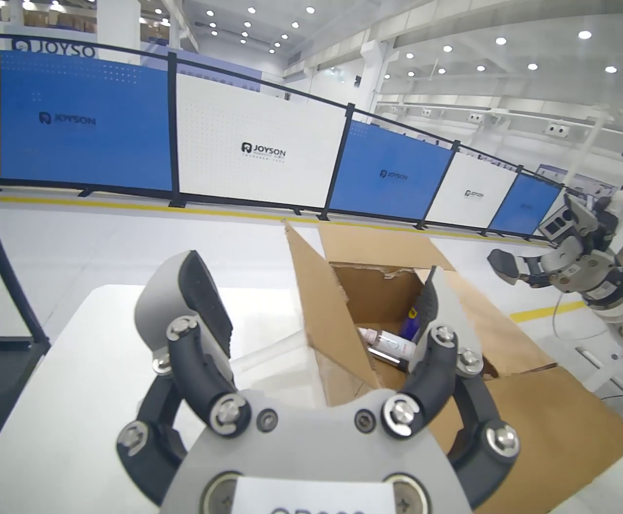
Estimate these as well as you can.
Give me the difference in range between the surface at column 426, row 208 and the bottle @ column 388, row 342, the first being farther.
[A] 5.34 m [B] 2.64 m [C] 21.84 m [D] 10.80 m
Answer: B
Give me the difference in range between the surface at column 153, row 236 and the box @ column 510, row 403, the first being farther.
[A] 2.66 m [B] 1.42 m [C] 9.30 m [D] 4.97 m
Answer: B
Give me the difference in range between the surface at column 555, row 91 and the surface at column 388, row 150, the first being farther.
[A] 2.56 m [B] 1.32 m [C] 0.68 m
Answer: A
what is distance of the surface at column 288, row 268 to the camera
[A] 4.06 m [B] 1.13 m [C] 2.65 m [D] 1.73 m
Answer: D
